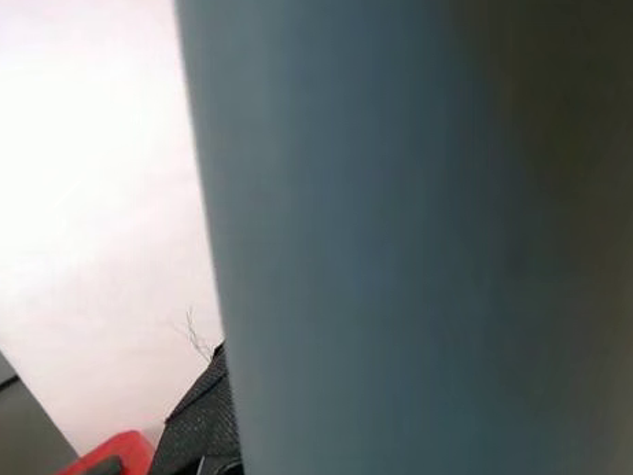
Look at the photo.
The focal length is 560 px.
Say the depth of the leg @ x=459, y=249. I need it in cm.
4.2 cm
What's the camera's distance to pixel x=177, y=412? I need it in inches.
3.1 in
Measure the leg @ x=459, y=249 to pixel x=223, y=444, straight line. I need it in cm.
3.9 cm
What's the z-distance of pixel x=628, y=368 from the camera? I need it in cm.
4.4 cm
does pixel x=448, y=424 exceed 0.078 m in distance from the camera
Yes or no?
no
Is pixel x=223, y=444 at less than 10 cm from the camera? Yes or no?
yes
